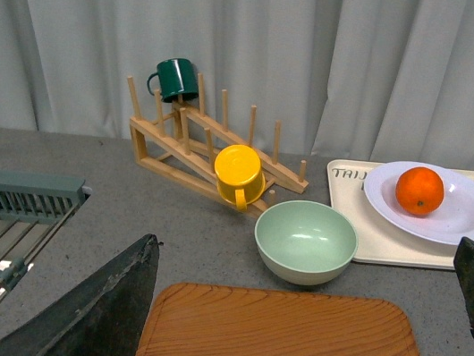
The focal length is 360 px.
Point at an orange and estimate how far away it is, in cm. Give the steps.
Position in the image: (418, 185)
Endpoints: (419, 166), (419, 215)
Size in the image = 215 - 166 = 49 px
True size ≈ 7.8 cm
Distance from the camera = focal length * true size / size in the image = 360 * 7.8 / 49 = 57.3 cm
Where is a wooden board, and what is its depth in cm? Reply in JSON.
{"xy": [212, 337], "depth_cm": 38.6}
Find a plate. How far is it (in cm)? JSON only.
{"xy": [470, 213], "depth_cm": 62.0}
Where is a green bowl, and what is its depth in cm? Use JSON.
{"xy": [308, 243], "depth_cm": 52.1}
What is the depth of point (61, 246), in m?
0.51
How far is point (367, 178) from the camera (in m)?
0.65
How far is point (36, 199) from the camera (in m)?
0.63
